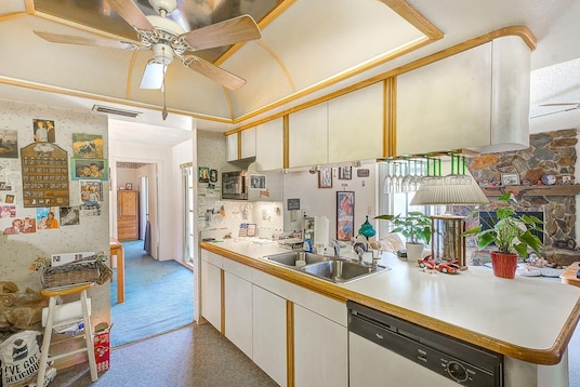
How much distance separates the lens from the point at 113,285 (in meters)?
4.09

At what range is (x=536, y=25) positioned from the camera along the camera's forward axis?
1395 mm

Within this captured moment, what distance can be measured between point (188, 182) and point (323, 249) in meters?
3.66

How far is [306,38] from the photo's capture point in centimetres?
199

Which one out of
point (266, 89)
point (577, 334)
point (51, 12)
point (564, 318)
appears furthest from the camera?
point (577, 334)

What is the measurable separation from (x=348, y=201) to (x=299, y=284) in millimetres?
2363

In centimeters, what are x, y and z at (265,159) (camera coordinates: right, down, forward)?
(-26, -35, 280)

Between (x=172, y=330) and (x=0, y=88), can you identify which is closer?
(x=0, y=88)

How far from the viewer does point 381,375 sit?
1.41m

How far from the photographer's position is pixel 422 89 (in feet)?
5.53

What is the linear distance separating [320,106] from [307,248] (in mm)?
1268

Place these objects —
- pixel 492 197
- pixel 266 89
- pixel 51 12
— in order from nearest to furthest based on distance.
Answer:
pixel 51 12 → pixel 266 89 → pixel 492 197

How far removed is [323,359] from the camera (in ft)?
5.58

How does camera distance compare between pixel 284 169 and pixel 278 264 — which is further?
pixel 284 169

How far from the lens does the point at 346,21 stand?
69.4 inches

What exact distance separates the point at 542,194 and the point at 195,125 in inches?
230

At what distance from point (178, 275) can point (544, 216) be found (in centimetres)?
655

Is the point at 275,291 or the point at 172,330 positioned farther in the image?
the point at 172,330

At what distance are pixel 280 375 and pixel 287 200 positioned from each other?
5.50ft

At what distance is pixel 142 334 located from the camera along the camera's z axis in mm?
2793

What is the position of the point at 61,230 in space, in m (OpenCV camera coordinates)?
(-2.06, 0.34, 2.32)

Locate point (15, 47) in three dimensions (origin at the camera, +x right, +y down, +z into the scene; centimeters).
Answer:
(-189, -101, 177)

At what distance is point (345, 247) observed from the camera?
2.62 meters
